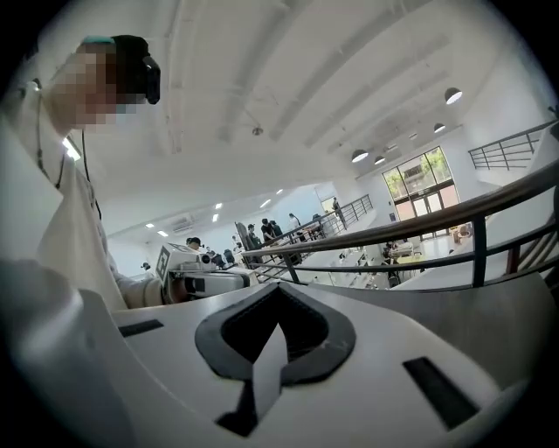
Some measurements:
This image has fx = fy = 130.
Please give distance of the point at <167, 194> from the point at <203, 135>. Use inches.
~61.1 inches
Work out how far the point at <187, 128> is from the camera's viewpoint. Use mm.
Its depth is about 1991 millimetres.
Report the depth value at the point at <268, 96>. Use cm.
Approximately 219.9 centimetres.
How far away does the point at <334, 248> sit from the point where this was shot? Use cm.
It's roughly 89.9 centimetres from the lens.
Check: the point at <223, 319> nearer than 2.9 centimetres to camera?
nope
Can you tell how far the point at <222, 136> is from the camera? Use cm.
Roughly 271.7 centimetres.
